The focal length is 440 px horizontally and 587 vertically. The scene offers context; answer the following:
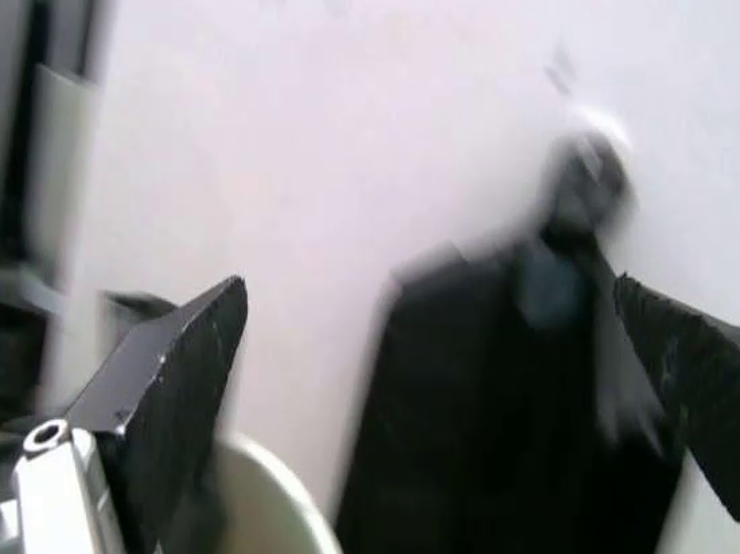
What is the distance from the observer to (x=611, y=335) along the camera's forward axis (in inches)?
13.66

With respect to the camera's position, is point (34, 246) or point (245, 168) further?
point (34, 246)

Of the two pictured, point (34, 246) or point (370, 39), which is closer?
point (370, 39)

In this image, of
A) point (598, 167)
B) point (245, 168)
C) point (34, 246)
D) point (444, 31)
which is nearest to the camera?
point (598, 167)

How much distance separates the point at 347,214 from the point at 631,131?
30.6cm

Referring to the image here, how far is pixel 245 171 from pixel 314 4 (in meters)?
0.185

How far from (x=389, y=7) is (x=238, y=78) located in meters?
0.224

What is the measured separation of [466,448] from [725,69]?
1.139 feet

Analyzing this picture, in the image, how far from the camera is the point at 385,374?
44.4 cm

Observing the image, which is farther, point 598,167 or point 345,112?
point 345,112

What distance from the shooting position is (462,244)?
0.471m

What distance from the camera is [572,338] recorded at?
1.247 ft

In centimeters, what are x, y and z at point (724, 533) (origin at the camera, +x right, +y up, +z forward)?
(31.3, -17.0, 36.9)

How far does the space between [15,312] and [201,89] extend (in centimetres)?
49.8

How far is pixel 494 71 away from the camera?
1.495 feet

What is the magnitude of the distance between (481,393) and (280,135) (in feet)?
1.151

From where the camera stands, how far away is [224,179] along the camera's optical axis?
2.018 feet

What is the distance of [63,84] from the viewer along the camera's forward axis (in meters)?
1.010

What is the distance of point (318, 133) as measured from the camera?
0.549m

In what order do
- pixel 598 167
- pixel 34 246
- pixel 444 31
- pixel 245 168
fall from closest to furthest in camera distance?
pixel 598 167 < pixel 444 31 < pixel 245 168 < pixel 34 246

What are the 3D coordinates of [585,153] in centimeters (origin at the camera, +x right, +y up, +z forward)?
(19.5, 8.3, 38.7)

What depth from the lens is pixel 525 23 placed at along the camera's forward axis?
17.40 inches

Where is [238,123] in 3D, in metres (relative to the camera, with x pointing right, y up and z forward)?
(-0.179, 0.157, 0.602)
